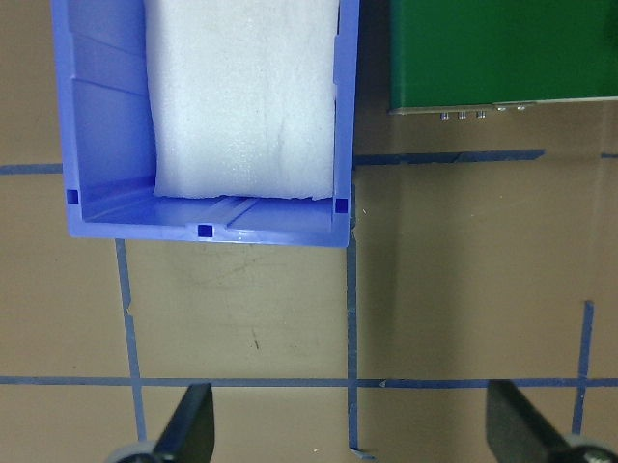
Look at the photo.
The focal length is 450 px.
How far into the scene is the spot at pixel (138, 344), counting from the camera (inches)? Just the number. 19.3
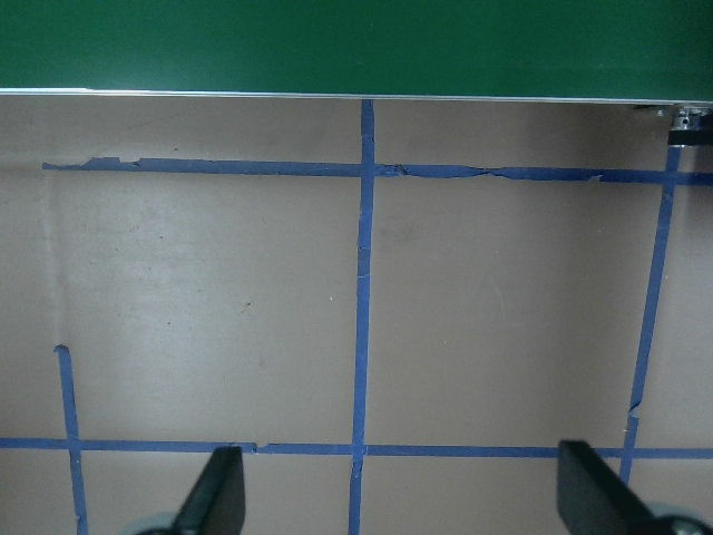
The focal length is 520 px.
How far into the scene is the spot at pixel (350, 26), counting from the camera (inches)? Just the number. 12.4
